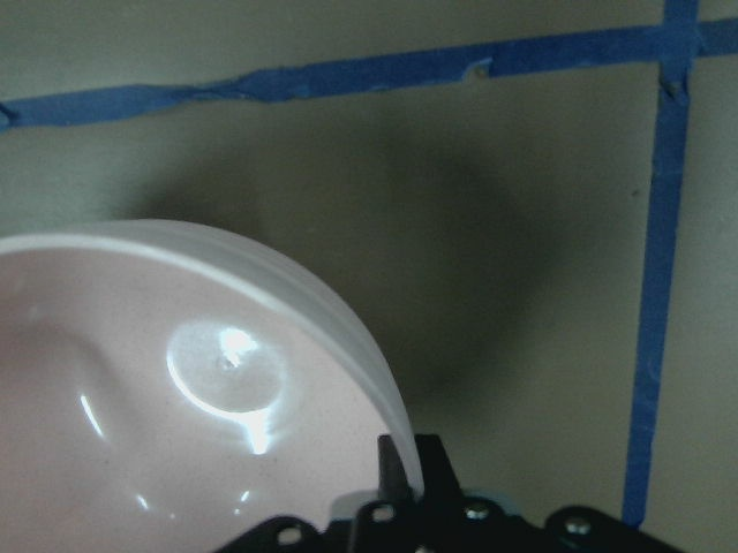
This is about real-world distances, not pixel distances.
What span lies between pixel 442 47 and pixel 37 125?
0.130m

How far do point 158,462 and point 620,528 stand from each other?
0.155 m

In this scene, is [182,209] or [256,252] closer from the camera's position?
[256,252]

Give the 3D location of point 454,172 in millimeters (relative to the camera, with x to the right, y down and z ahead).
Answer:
(25, -32, 171)

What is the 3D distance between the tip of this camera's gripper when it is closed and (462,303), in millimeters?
60

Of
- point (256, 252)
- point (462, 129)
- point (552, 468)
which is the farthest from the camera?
point (552, 468)

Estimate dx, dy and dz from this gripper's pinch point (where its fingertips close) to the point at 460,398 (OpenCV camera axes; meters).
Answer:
(0.022, -0.012, 0.044)

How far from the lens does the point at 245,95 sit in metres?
0.164

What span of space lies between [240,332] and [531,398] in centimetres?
11.1

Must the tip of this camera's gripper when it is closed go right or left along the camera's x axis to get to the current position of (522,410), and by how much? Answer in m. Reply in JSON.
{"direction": "right", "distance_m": 0.046}

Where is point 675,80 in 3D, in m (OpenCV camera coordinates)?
(0.090, -0.058, 0.160)

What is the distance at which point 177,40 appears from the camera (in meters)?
0.159

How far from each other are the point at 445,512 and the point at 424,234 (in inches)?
3.60

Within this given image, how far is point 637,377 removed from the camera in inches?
7.80

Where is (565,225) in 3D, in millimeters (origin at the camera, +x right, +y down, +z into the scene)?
(63, -16, 177)

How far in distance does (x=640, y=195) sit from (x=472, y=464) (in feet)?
0.397

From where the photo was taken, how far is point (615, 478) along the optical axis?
216 mm

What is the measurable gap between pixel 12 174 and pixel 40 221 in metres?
0.017

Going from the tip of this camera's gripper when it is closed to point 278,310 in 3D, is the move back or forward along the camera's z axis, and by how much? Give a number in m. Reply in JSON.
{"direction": "back", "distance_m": 0.039}

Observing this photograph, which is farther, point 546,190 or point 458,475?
point 458,475

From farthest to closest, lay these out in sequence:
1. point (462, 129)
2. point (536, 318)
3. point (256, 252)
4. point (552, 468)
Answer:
point (552, 468) > point (536, 318) > point (462, 129) > point (256, 252)

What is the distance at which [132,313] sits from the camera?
17.6cm

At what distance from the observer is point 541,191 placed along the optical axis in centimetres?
17.3

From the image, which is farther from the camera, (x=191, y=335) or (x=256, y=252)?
(x=191, y=335)

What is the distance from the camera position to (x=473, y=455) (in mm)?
214

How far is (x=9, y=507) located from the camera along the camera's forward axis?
16.1 cm

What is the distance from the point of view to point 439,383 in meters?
0.201
